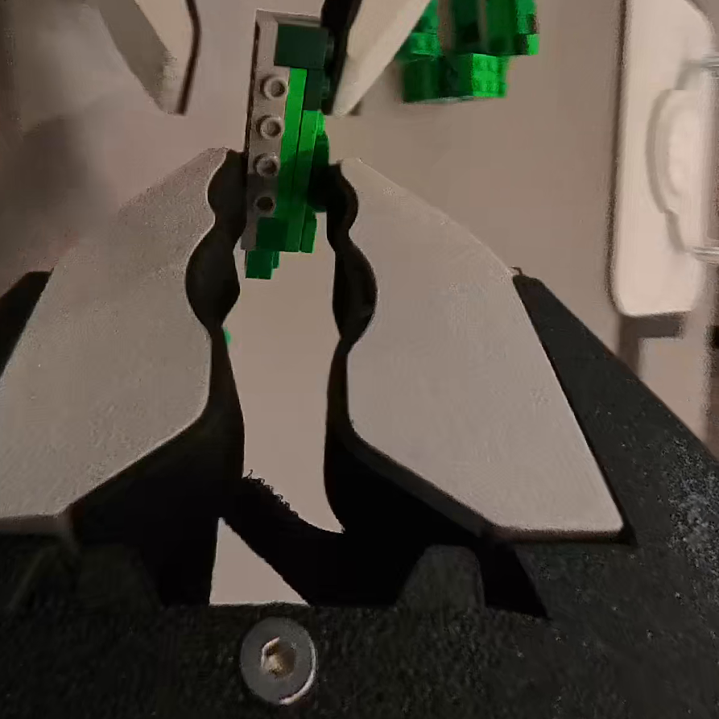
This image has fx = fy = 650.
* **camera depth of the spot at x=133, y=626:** 2.2 inches
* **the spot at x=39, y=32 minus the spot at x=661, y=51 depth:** -11.4 inches
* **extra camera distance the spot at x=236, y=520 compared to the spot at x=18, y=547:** 1.4 inches
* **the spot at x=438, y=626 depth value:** 2.3 inches
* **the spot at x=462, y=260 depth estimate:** 3.9 inches
